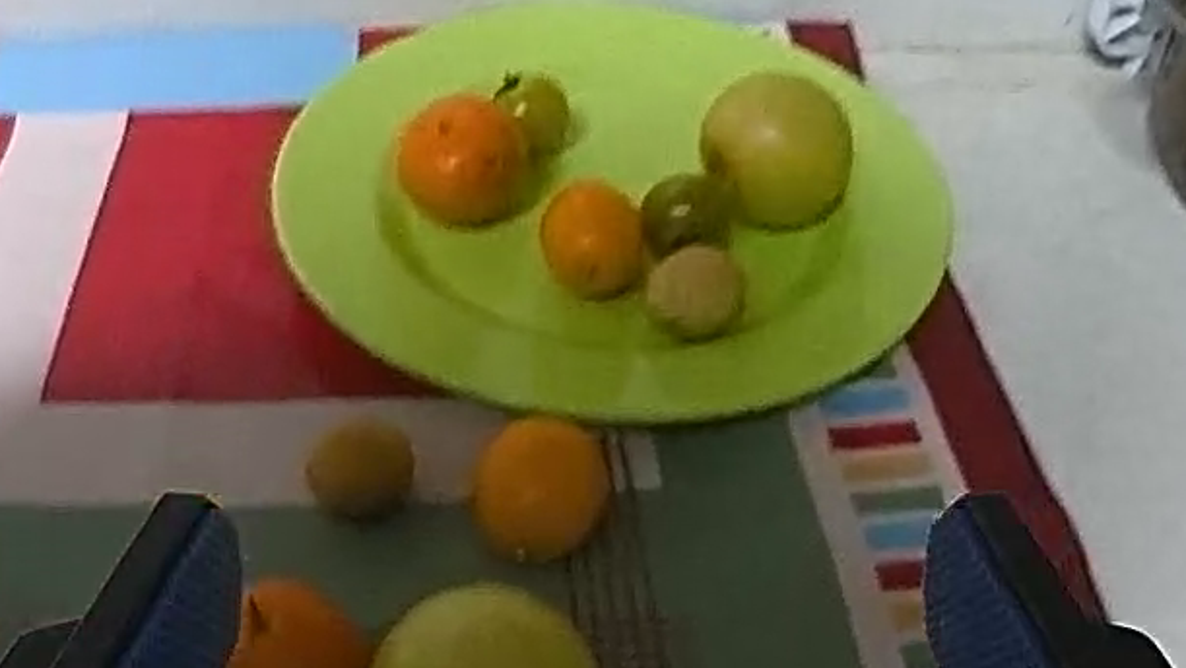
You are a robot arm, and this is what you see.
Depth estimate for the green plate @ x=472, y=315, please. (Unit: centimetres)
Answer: Approximately 34.9 centimetres
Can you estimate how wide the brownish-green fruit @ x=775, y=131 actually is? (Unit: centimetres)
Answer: Approximately 4.2 centimetres
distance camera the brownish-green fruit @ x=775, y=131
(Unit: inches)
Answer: Approximately 14.5 inches
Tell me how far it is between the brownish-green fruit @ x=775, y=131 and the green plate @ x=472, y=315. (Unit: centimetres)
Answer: Approximately 10.9 centimetres
